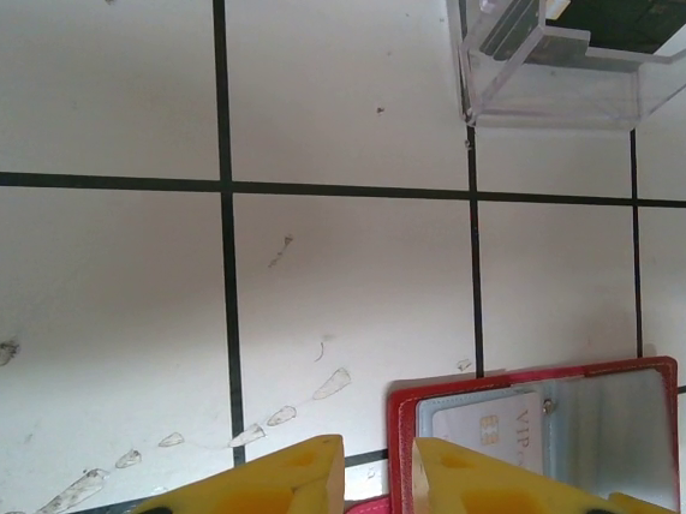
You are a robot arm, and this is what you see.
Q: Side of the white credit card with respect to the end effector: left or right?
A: right
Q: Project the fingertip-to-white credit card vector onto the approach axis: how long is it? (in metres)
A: 0.080
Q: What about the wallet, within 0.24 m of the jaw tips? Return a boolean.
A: True
